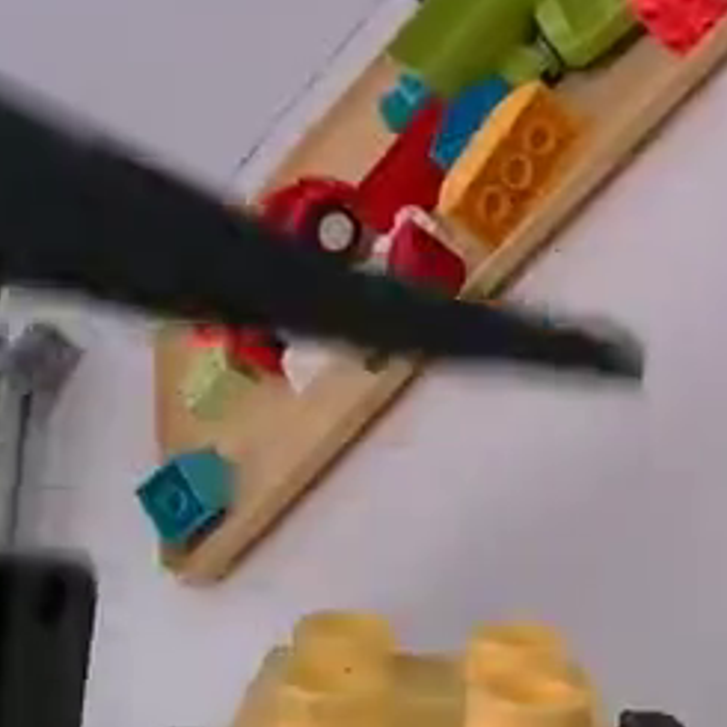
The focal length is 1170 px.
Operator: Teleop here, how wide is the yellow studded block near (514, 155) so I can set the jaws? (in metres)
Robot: approximately 0.035 m
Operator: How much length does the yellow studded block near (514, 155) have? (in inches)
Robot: approximately 2.4 in
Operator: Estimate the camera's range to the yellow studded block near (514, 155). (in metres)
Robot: approximately 0.452 m
